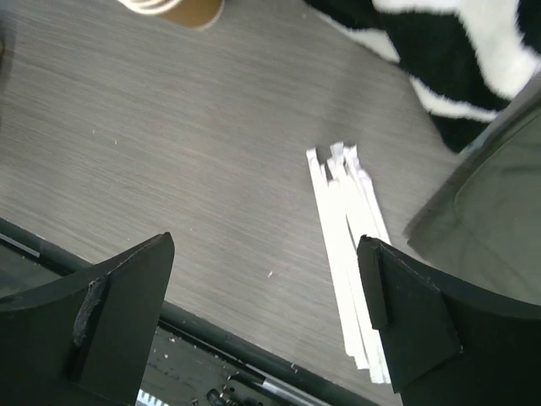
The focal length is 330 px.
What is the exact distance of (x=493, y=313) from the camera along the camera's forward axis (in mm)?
63

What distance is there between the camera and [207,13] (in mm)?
326

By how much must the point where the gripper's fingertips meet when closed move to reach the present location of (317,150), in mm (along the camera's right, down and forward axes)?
(52, -74, 205)

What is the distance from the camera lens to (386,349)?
119 millimetres

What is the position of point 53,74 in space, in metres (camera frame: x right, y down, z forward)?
(-0.278, -0.164, 0.417)

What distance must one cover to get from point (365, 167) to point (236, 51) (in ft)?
0.612

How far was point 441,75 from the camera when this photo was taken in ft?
0.830

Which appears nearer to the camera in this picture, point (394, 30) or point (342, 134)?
point (394, 30)

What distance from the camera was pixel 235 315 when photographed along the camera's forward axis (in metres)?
0.413

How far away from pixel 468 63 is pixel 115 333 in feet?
0.926

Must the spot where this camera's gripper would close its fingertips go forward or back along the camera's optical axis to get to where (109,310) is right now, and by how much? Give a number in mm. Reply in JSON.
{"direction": "back", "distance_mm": 57}

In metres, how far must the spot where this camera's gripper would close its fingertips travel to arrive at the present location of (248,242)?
0.245

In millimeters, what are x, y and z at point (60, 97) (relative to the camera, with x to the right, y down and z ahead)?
(-271, -135, 420)

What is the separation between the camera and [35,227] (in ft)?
1.533

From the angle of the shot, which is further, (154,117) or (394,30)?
(154,117)

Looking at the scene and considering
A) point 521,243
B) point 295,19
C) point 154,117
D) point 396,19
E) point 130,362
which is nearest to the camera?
point 130,362

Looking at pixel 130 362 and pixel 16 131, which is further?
pixel 16 131

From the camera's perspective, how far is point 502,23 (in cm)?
21.8

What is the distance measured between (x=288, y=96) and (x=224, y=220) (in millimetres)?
159

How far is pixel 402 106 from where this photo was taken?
327mm

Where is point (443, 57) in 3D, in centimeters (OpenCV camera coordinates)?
(12.8, -10.7, 24.4)

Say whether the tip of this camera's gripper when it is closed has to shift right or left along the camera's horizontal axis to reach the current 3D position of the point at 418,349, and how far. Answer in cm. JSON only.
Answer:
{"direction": "right", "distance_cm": 4.5}

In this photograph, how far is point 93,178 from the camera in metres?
0.429

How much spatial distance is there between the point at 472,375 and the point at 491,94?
0.818ft

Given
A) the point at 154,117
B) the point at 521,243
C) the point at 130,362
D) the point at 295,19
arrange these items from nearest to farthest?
the point at 130,362 < the point at 521,243 < the point at 295,19 < the point at 154,117

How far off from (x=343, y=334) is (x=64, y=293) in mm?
357

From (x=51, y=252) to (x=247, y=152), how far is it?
1.122 feet
